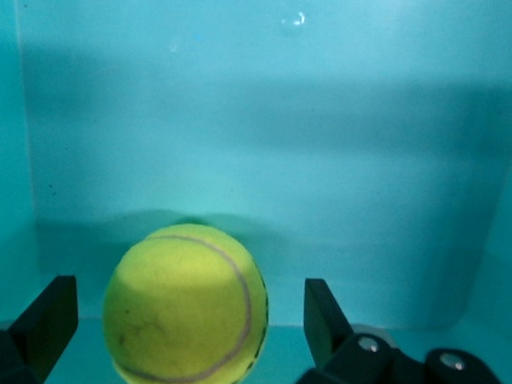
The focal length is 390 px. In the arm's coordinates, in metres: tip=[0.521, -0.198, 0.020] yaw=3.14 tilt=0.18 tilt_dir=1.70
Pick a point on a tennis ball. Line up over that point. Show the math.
Tennis ball: at (187, 304)
Spot straight below the gripper: (193, 287)
Offset right in the picture ≈ -0.002 m
Offset up in the picture ≈ 0.011 m (as if seen from straight overhead; perspective puts the point's pixel below the landing spot)
Picture right, in the arm's axes = (cos(yaw), sin(yaw)) = (cos(3.14), sin(3.14)) = (-1.000, 0.002)
Picture up, in the arm's axes = (-sin(yaw), cos(yaw)) = (-0.002, -1.000)
Move = offset right × picture right + offset up × picture up = -0.002 × (-1.000, 0.002) + 0.011 × (-0.002, -1.000) = (0.002, -0.011) m
New position = tip + move = (0.521, -0.198) + (0.002, -0.011) = (0.523, -0.209) m
Length of the move = √(0.002² + (-0.011)²) = 0.011 m
Lined up before moving (within 0.02 m)? 0.011 < 0.02, so yes
